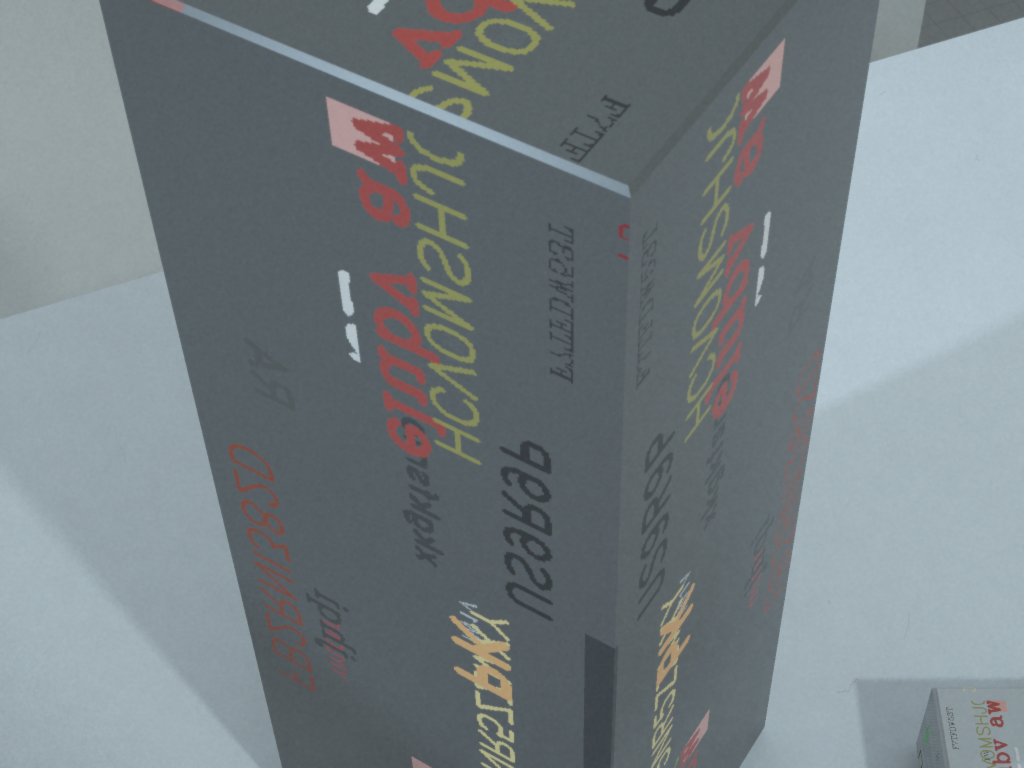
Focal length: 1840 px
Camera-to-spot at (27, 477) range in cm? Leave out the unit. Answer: 44.3
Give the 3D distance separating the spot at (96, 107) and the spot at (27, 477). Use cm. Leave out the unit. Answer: 40.6
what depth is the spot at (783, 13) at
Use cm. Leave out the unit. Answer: 21.7
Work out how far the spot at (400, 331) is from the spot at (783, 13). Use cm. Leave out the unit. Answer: 6.4
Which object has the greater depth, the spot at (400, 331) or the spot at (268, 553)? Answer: spot at (268, 553)
